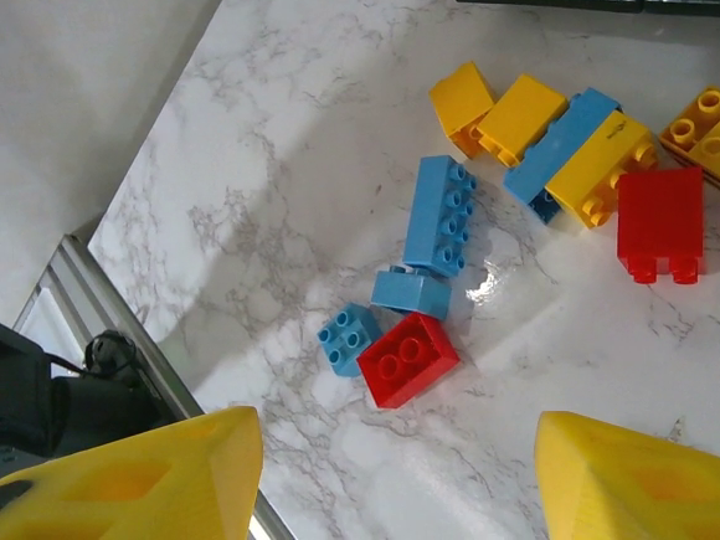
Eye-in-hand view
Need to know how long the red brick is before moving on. Physically, the red brick is about 5.2 centimetres in length.
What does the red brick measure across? The red brick has a width of 3.6 centimetres.
